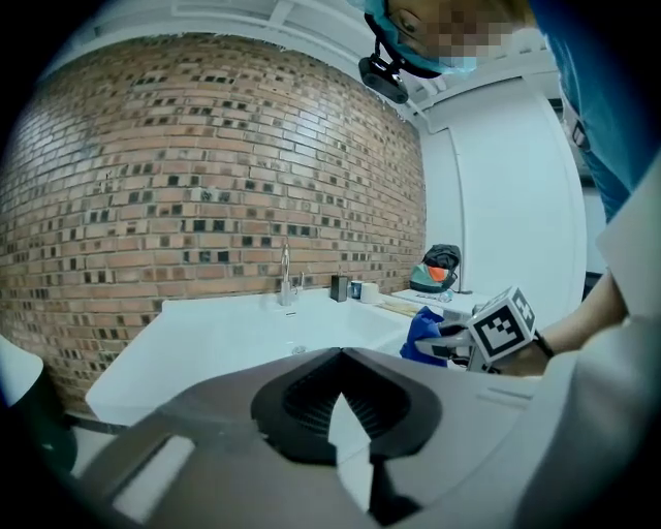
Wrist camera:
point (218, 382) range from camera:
5.2 cm
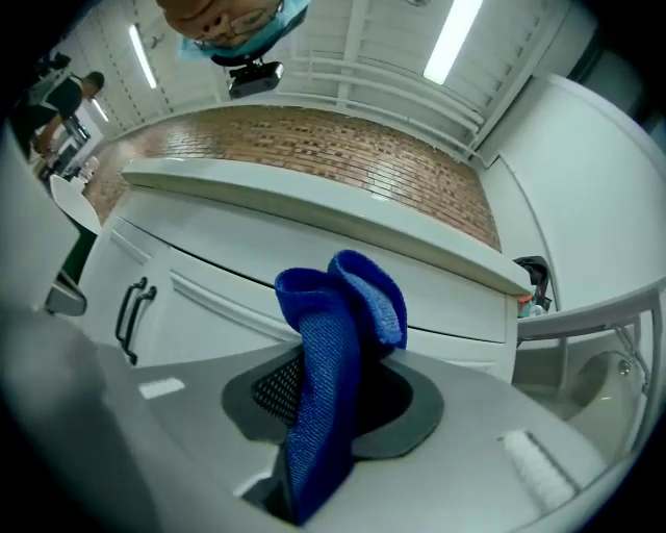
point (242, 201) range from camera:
19.6 cm
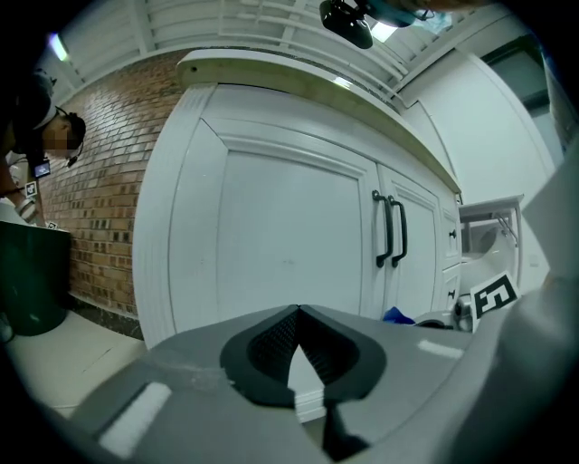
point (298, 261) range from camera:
15.8 cm
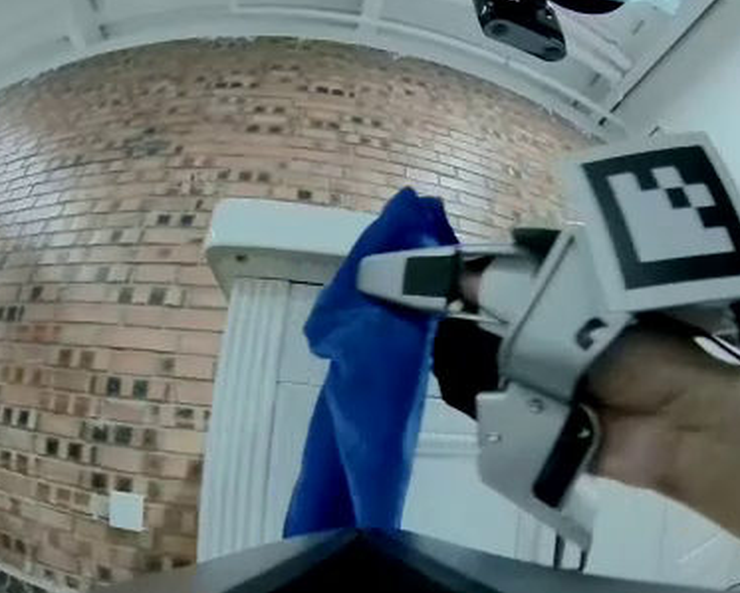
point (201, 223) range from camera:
80.2 cm
